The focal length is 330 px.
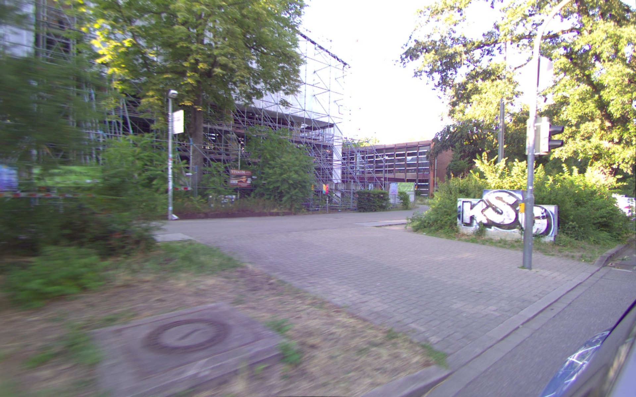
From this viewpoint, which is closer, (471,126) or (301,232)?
(301,232)

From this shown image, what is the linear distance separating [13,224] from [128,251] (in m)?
1.53

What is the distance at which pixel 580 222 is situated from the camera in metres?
9.38

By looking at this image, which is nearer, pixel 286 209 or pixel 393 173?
pixel 286 209

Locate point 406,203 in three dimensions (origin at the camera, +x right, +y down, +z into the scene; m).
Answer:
(6.48, 0.60, 22.95)

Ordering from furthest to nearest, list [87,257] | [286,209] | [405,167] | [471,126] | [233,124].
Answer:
[405,167], [471,126], [233,124], [286,209], [87,257]

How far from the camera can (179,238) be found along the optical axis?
797cm

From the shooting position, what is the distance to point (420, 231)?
38.1ft

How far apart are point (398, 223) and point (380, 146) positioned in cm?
3999

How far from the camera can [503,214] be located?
10.0 metres

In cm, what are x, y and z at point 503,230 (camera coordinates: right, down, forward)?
(578, 106, 1004)

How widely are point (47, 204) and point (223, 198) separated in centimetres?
927

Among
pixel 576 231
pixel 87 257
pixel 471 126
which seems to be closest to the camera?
pixel 87 257

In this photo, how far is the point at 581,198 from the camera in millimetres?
10767

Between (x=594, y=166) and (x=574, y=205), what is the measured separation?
7.25 m

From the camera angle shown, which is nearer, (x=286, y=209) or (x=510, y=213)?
(x=510, y=213)

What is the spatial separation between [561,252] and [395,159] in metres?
43.0

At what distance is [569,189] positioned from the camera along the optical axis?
30.4 ft

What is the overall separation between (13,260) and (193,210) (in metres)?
8.82

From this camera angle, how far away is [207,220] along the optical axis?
12.2 metres

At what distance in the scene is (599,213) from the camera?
30.8 ft

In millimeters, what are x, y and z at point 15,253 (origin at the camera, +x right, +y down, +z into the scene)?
(-4157, 797, 4584)

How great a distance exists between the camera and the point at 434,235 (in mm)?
10601
